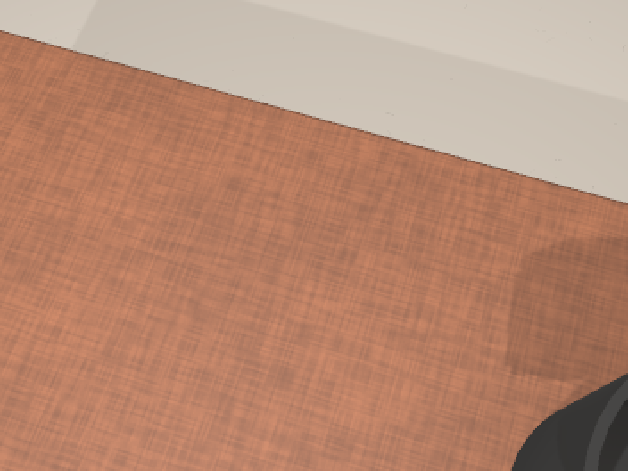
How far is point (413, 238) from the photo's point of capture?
28.7cm

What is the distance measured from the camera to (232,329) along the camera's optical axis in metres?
0.28

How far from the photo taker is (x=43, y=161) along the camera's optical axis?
1.009 feet

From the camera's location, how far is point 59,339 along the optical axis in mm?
279

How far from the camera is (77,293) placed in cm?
28.6

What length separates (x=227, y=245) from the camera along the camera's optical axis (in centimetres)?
29.0

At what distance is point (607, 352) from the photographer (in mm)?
266

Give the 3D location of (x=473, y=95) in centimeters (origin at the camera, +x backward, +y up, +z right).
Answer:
(-112.9, 21.6, 24.8)

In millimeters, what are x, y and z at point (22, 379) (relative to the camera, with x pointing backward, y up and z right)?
(-275, -53, -107)

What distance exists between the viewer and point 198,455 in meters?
0.26

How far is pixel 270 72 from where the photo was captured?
1162 millimetres
